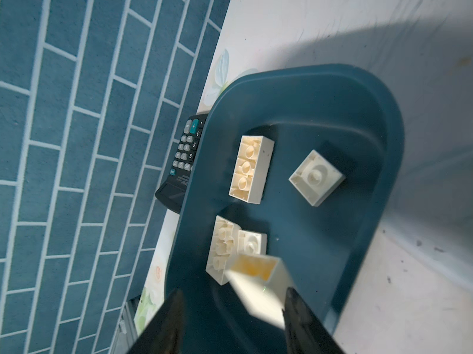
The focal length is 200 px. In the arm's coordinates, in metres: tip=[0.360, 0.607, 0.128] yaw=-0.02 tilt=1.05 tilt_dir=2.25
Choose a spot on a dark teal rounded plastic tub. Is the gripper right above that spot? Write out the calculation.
Dark teal rounded plastic tub: pixel (328, 108)
Spot straight below the gripper: (319, 275)
Gap right in the image ≈ 0.030 m
Gap up in the image ≈ 0.115 m
Image right, in the arm's axes = (cos(yaw), sin(yaw)) = (cos(-0.02), sin(-0.02)) = (1.000, -0.020)
Image up, in the arm's axes = (-sin(yaw), cos(yaw)) = (0.020, 1.000)
Move = gap right × image right + gap up × image up = 0.030 × (1.000, -0.020) + 0.115 × (0.020, 1.000) = (0.032, 0.114) m
Goal = tip + move = (0.360, 0.607) + (0.032, 0.114) = (0.392, 0.721) m
Length of the move = √(0.032² + 0.114²) = 0.118 m
Lined up (within 0.02 m)? 0.118 ≥ 0.02, so no
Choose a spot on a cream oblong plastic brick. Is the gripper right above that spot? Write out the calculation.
Cream oblong plastic brick: pixel (255, 146)
Spot straight below the gripper: (319, 275)
Gap right in the image ≈ -0.044 m
Gap up in the image ≈ 0.111 m
Image right, in the arm's axes = (cos(yaw), sin(yaw)) = (cos(-0.02), sin(-0.02)) = (1.000, -0.020)
Image up, in the arm's axes = (-sin(yaw), cos(yaw)) = (0.020, 1.000)
Move = gap right × image right + gap up × image up = -0.044 × (1.000, -0.020) + 0.111 × (0.020, 1.000) = (-0.042, 0.112) m
Goal = tip + move = (0.360, 0.607) + (-0.042, 0.112) = (0.318, 0.719) m
Length of the move = √((-0.042)² + 0.112²) = 0.120 m
Lined up (within 0.02 m)? 0.120 ≥ 0.02, so no
